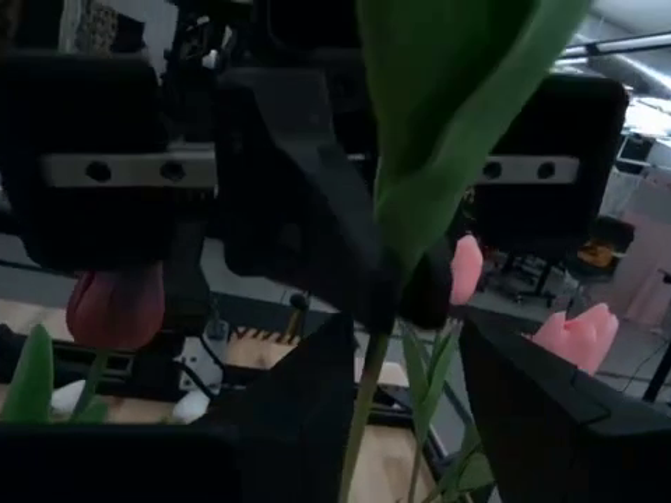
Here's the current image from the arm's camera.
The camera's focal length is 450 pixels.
Please estimate how far the maroon tulip located at (115, 308) lies ahead of the gripper tips along its pointing axis. Measure in centimeters. Just the number.
4.3
To grab the maroon tulip located at (115, 308), do I steer left or right?
left
